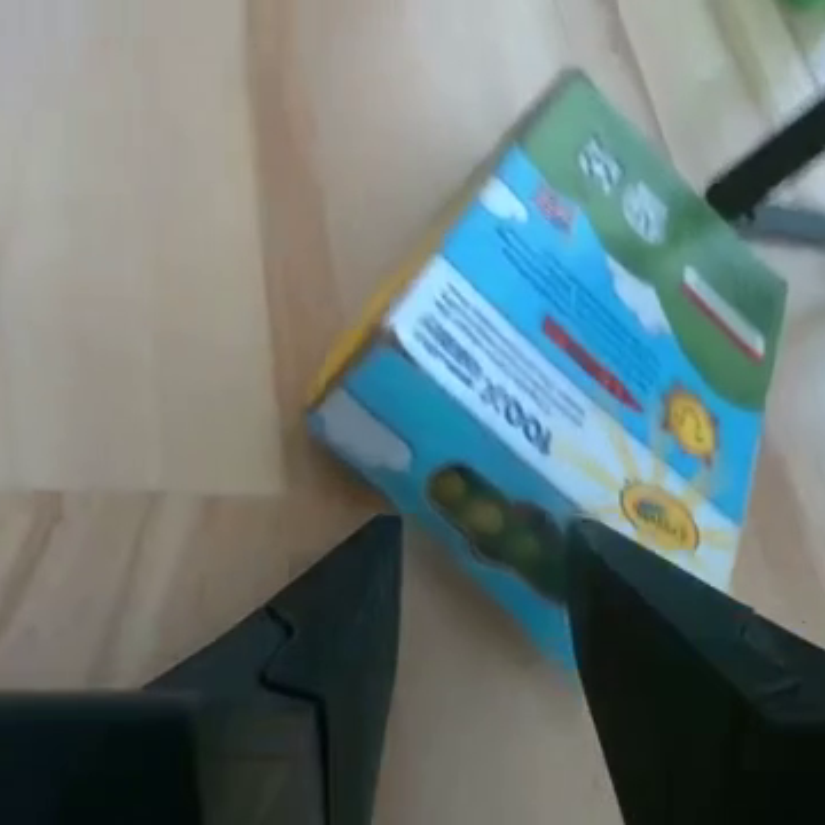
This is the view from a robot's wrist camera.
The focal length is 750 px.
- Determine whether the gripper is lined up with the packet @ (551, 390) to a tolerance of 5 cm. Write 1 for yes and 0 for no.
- 1
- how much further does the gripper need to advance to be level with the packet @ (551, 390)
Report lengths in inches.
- 0.2 in
